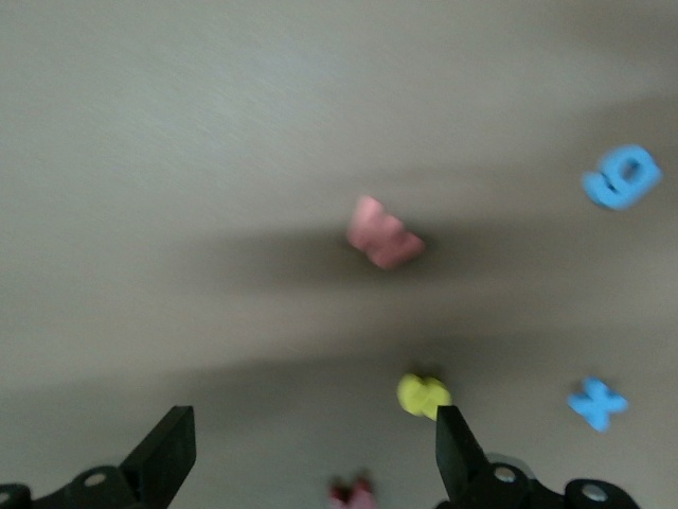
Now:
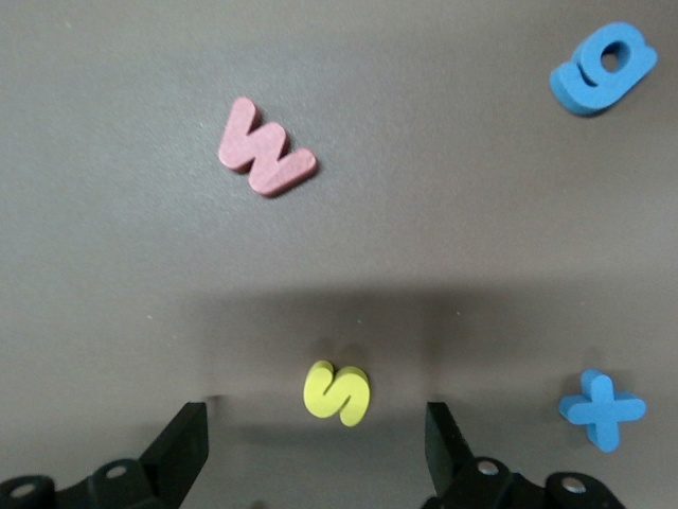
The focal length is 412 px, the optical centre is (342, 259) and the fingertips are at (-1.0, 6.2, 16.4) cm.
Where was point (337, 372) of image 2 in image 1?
[422, 381]
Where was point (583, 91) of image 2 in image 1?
[608, 197]
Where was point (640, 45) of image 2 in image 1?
[650, 165]
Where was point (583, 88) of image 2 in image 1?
[608, 194]
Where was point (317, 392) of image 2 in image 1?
[409, 396]
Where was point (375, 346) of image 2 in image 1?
[449, 365]
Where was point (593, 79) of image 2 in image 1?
[616, 188]
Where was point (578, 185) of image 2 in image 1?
[600, 258]
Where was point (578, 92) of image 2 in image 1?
[605, 197]
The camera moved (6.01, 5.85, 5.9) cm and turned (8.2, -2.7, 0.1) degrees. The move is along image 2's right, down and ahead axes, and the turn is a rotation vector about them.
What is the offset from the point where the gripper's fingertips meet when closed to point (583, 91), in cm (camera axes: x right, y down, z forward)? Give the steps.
Same point in image 1: (608, 197)
Lens distortion: small
With the camera's turn undone = (608, 197) rotated by (-8.2, 2.7, -0.1) degrees = (633, 255)
Shift in y = 255 − 91 = 164 px
Pixels from centre = 255 − 259 = -4 px
Depth = (focal length × move down − pixels from centre × move ahead) / shift = (412 × 5.85 − (-4) × 5.9) / 164 = (2410.2 − (-23.6)) / 164 = 2433.8 / 164 = 14.8 cm
Right of the camera ≈ 8.8 cm
Down from the camera ≈ -6.1 cm
Offset = (right, down, depth) − fingertips = (8.8, -6.1, 14.8) − (-1.0, 6.2, 16.4) = (9.8, -12.3, -1.6) cm
Would the fingertips close on that exact spot? no
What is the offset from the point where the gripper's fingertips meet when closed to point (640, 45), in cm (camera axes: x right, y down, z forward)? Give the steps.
Same point in image 1: (650, 165)
Lens distortion: small
With the camera's turn undone = (650, 165) rotated by (-8.2, 2.7, -0.1) degrees = (674, 223)
Shift in y = 223 − 45 = 178 px
Pixels from centre = 223 − 259 = -36 px
Depth = (focal length × move down − pixels from centre × move ahead) / shift = (412 × 5.85 − (-36) × 5.9) / 178 = (2410.2 − (-212.4)) / 178 = 2622.6 / 178 = 14.7 cm
Right of the camera = (x − centre x) × depth / focal length = (640 − 342) × 14.7 / 412 = 10.6 cm
Down from the camera = (y − centre y) × depth / focal length = (45 − 259) × 14.7 / 412 = -7.6 cm
Offset = (right, down, depth) − fingertips = (10.6, -7.6, 14.7) − (-1.0, 6.2, 16.4) = (11.6, -13.8, -1.7) cm
Would the fingertips close on that exact spot? no
